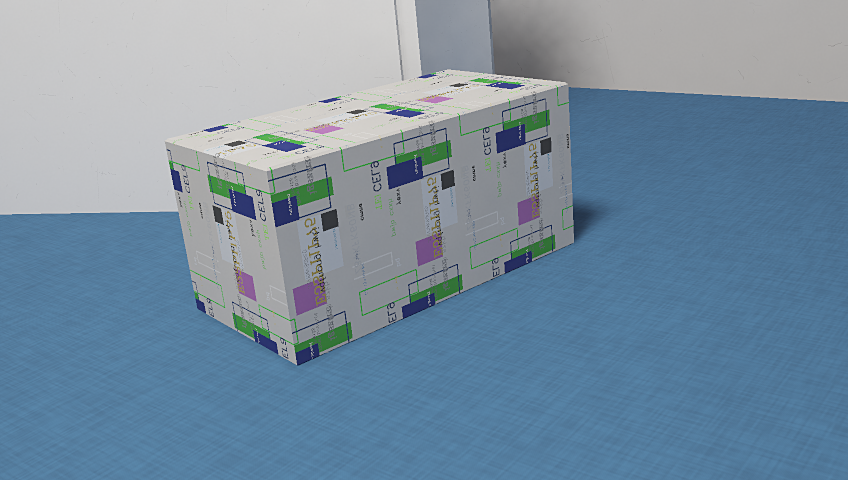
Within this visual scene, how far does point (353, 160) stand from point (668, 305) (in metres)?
0.117

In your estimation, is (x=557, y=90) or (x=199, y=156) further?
(x=557, y=90)

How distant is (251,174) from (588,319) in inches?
4.73

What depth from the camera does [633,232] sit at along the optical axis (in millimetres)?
378

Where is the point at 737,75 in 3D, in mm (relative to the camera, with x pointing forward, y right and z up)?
(779, 266, 139)

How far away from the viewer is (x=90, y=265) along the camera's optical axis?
40.1 cm

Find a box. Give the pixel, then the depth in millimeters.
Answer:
[372, 204], 300 millimeters

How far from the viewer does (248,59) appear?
0.427 meters

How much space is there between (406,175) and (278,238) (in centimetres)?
5.2

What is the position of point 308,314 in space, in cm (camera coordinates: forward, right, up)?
(29.2, -3.7, -2.4)

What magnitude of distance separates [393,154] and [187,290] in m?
0.115

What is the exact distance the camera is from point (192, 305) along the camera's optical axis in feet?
1.145

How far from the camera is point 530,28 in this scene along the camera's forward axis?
2.912ft

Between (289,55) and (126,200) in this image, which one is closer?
(289,55)

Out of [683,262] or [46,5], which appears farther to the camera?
[46,5]

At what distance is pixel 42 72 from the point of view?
45.3 cm

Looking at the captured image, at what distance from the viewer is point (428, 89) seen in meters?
0.360

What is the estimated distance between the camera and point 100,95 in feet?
1.477
